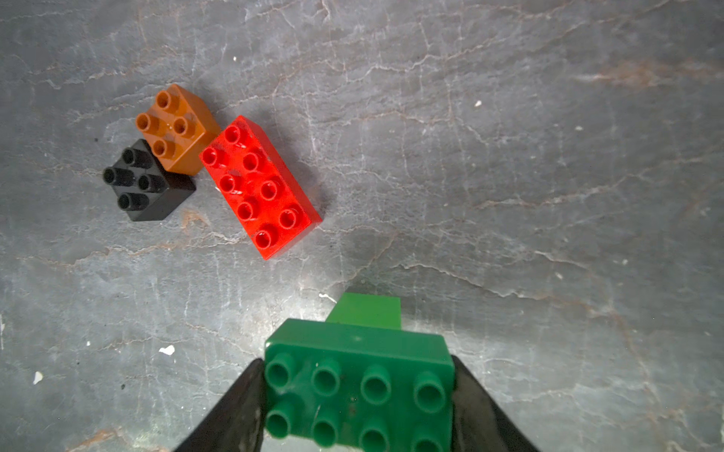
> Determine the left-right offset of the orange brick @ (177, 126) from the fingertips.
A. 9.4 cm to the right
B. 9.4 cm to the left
B
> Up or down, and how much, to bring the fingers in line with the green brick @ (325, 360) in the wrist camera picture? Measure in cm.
1.5 cm up
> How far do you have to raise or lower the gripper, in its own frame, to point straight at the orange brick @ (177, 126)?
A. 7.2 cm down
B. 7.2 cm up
B
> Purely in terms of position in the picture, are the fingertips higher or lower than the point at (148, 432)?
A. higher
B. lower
A
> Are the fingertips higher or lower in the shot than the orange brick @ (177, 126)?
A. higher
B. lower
B
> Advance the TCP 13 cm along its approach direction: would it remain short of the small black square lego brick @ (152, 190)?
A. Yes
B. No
B
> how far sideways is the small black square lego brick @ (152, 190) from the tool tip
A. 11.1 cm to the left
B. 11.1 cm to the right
A
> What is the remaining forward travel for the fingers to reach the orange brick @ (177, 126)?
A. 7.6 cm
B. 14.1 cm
A
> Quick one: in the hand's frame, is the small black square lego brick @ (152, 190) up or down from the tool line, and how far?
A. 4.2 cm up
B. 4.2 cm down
A
